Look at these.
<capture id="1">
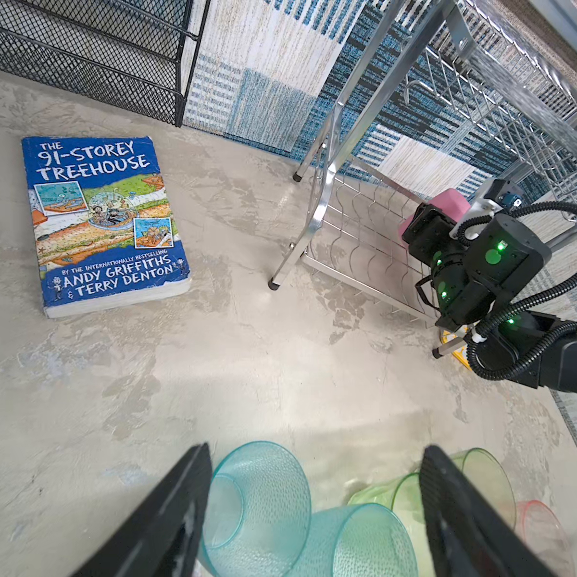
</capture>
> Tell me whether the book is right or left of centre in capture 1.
left
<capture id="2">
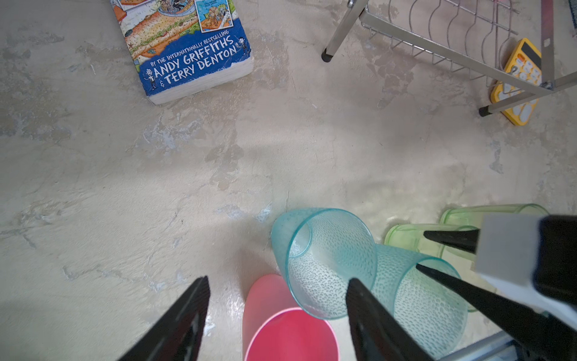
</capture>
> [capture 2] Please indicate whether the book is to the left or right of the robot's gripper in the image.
left
